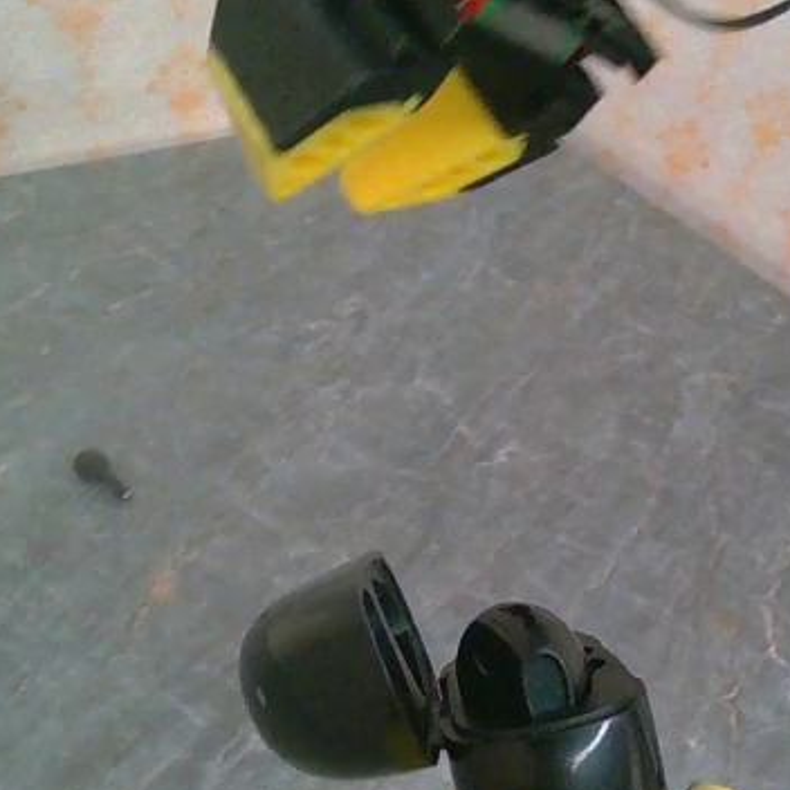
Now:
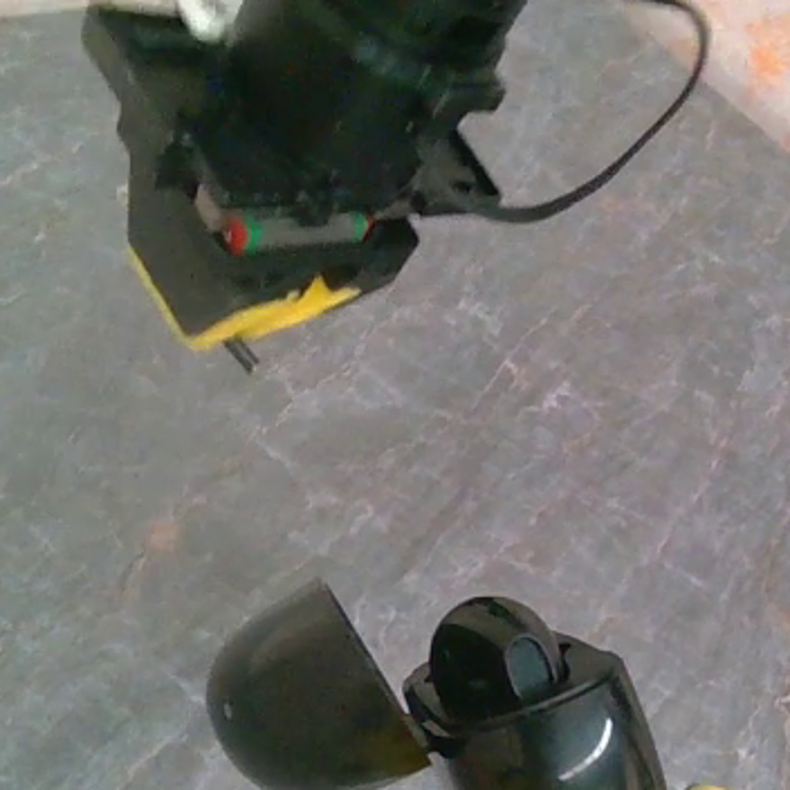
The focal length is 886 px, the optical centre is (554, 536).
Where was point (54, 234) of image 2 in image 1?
[58, 346]
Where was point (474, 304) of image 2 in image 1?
[428, 380]
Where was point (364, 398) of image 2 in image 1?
[335, 464]
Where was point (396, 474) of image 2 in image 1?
[366, 525]
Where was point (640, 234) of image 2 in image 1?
[574, 313]
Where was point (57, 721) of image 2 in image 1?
[76, 745]
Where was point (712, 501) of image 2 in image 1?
[652, 532]
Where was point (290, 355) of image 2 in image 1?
[268, 433]
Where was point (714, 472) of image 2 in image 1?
[652, 507]
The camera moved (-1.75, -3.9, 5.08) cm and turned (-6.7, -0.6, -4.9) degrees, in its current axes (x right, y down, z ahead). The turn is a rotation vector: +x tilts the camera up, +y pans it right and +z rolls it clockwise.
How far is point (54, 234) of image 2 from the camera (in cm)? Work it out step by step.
Match in image 1: (58, 346)
Lens distortion: small
Without the rotation = (58, 346) rotated by (6.7, 0.6, 4.9) degrees = (76, 193)
Shift in y = 193 - 234 = -41 px
Pixels from centre = 193 - 536 = -343 px
Depth = (focal length * move down - pixels from centre * move ahead) / shift = (886 * (-3.9) - (-343) * 5.08) / (-41) = (-3455.4 - (-1742.44)) / (-41) = -1712.96 / (-41) = 41.8 cm
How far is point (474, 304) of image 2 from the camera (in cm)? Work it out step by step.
Match in image 1: (428, 380)
Lens distortion: small
Without the rotation = (428, 380) rotated by (6.7, 0.6, 4.9) degrees = (453, 261)
Shift in y = 261 - 304 = -43 px
Pixels from centre = 261 - 536 = -275 px
Depth = (focal length * move down - pixels from centre * move ahead) / shift = (886 * (-3.9) - (-275) * 5.08) / (-43) = (-3455.4 - (-1397)) / (-43) = -2058.4 / (-43) = 47.9 cm
